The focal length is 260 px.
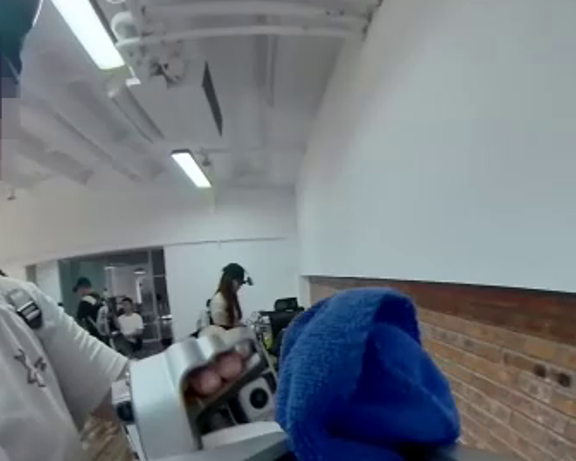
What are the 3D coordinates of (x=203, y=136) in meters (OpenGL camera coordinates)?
(-0.827, 0.921, -2.660)

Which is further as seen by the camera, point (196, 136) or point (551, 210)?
point (196, 136)

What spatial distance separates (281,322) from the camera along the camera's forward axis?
3153 mm

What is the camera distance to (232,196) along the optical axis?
526.0cm

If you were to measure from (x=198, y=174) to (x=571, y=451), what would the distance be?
13.847 ft

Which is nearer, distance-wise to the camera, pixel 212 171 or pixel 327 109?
pixel 327 109

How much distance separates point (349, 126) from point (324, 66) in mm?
835

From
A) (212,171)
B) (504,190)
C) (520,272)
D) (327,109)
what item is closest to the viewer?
(520,272)

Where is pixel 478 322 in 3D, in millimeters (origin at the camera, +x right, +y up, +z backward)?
(590, -262, -633)

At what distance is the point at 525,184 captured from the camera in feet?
1.300

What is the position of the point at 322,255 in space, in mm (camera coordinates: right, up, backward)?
(332, -239, -2580)

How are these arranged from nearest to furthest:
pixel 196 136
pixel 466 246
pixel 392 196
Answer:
1. pixel 466 246
2. pixel 392 196
3. pixel 196 136

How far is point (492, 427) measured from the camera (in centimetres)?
47.4

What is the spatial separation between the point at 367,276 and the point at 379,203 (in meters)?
0.398

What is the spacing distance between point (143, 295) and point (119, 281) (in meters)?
0.638

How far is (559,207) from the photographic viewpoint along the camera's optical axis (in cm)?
31.4

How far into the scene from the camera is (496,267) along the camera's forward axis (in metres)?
0.461

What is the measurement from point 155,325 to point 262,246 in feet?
8.794

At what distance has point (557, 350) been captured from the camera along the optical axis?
346mm

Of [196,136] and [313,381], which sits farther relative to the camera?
[196,136]

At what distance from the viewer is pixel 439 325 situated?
2.775 feet

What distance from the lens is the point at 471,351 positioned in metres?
0.644

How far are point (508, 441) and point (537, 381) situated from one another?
237mm
